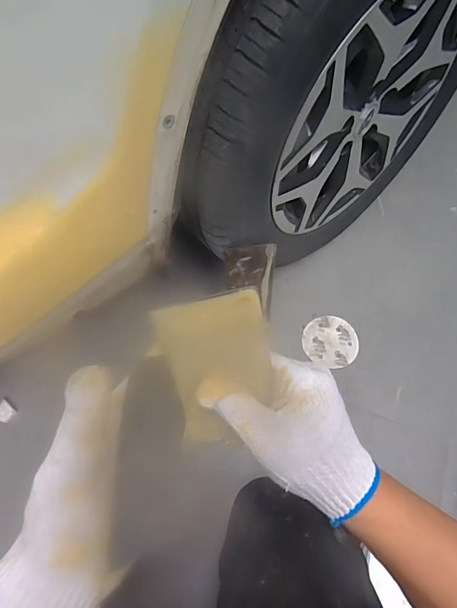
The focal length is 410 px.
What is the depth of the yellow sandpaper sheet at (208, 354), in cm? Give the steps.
Edges: (199, 301), (234, 440)
Real span ≈ 10.1 cm
Apparent span = sqrt((234 - 199)^2 + (440 - 301)^2) = 143 px
Depth = focal length * real span / apparent span = 410 * 10.1 / 143 = 29.0 cm
